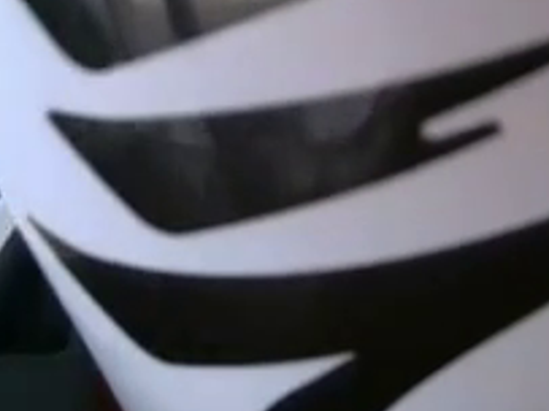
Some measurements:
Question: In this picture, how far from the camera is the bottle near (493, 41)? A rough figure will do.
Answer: 2 inches.

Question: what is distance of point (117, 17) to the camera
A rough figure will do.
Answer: 2 inches.

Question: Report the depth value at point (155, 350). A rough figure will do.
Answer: 3 inches.

